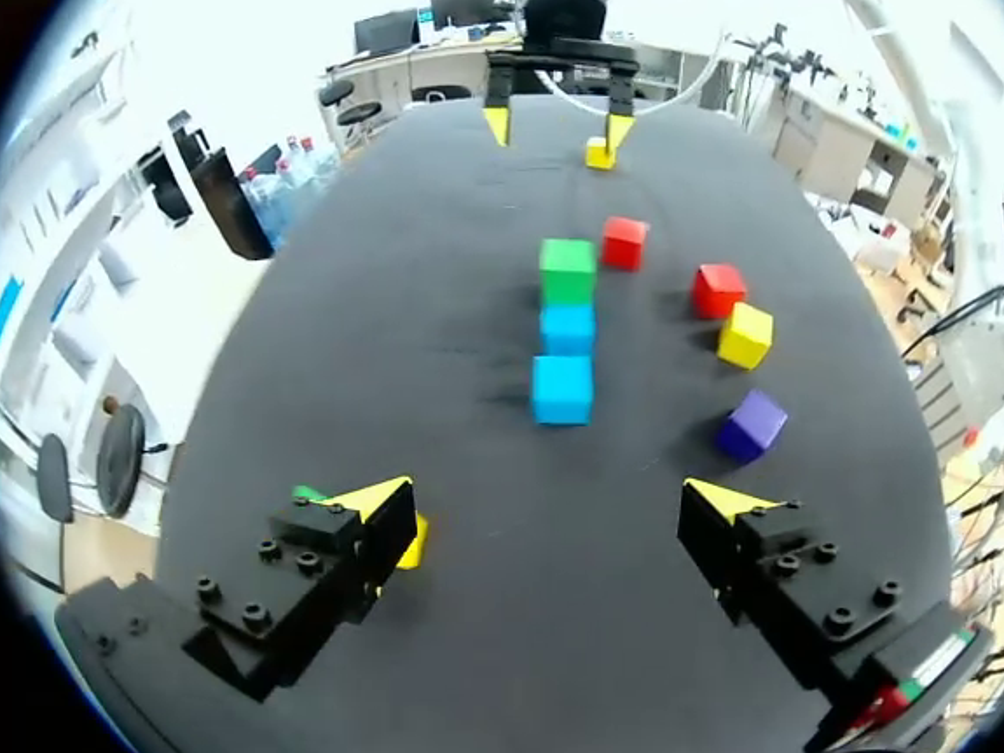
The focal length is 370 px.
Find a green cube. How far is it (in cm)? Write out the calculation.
Location: (566, 259)
Edges: (568, 240), (568, 303)
Size in the image = 303 - 240 = 63 px
Physical size ~ 4.0 cm
Distance from the camera = focal length * physical size / size in the image = 370 * 4.0 / 63 = 23.5 cm
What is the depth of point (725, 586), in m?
0.067
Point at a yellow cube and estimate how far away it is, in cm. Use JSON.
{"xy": [748, 332], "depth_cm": 22.1}
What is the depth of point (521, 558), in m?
0.175
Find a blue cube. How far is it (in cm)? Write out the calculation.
Location: (561, 378)
Edges: (563, 357), (563, 423)
Size in the image = 423 - 357 = 66 px
Physical size ~ 3.9 cm
Distance from the camera = focal length * physical size / size in the image = 370 * 3.9 / 66 = 21.9 cm
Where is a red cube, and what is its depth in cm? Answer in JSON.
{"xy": [624, 236], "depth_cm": 28.0}
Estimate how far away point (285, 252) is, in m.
0.340
